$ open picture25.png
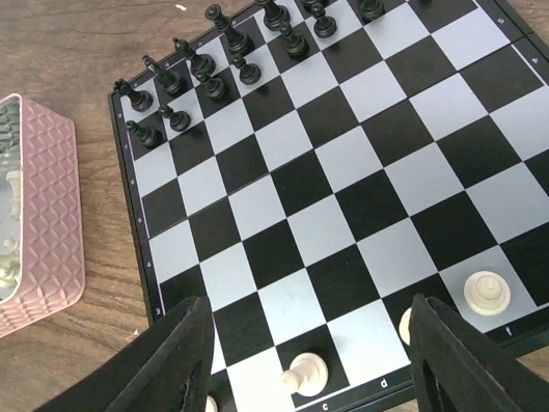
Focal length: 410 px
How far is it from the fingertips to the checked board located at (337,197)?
That's about 14.0 cm.

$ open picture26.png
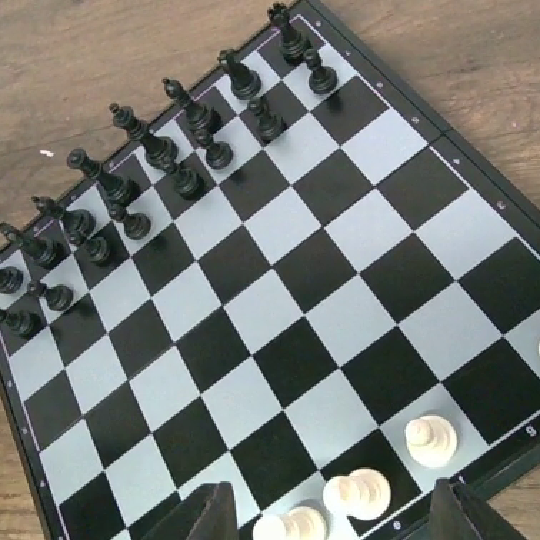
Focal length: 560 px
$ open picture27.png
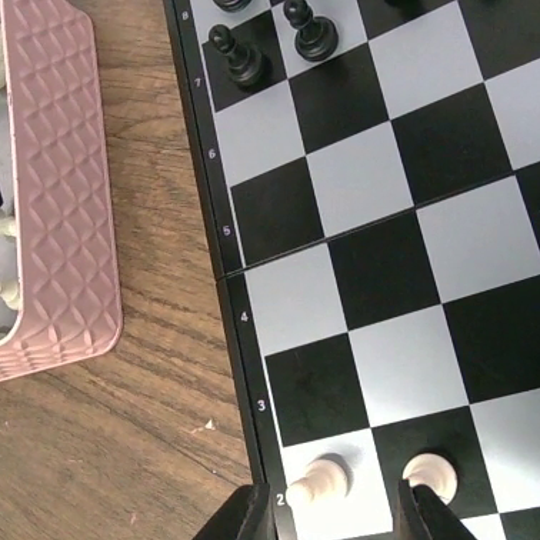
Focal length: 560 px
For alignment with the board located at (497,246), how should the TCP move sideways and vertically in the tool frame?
That's 5.0 cm right and 2.0 cm up.

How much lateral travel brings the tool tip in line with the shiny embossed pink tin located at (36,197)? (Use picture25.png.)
Close to 19.7 cm left.

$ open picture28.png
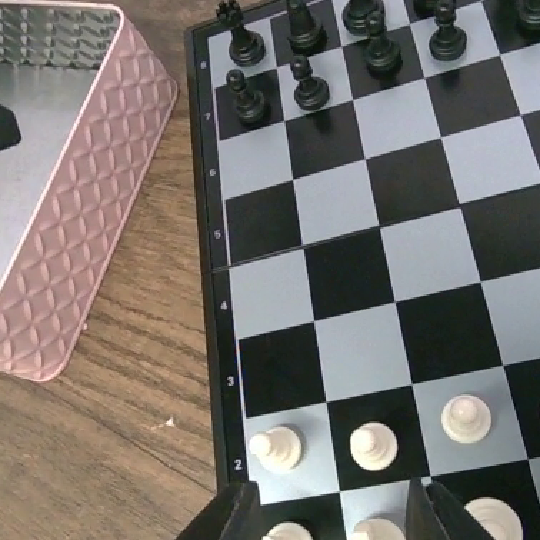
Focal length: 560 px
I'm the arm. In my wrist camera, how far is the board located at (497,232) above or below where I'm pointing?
Estimate: 1.3 cm up.

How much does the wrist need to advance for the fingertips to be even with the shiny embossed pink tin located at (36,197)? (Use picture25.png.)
18.1 cm in the pointing direction.

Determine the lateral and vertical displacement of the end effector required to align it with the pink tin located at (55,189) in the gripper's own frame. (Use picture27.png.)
10.9 cm left and 2.5 cm up, then it's aligned.

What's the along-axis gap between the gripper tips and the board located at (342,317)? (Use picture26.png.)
About 15.8 cm.

